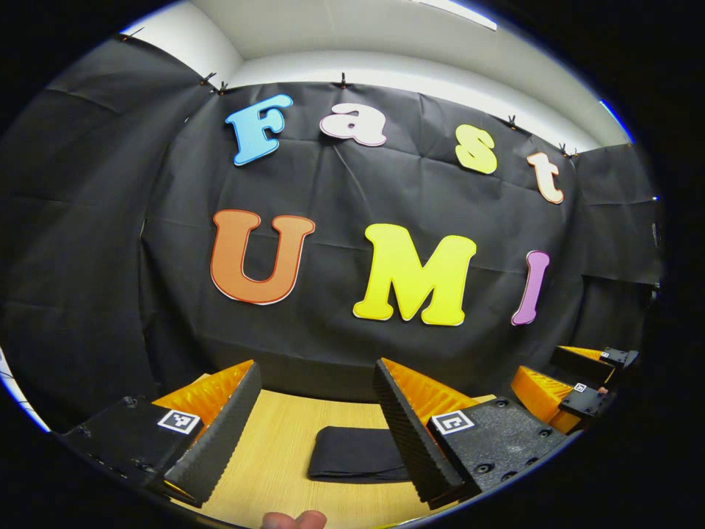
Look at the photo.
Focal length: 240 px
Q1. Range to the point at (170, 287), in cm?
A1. 55.7cm

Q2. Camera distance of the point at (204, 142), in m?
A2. 0.613m

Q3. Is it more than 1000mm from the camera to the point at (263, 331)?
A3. no

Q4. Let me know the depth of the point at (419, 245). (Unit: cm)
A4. 64.5cm

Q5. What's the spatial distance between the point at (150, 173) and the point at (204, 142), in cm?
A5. 23.5cm

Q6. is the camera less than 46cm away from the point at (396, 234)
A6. no

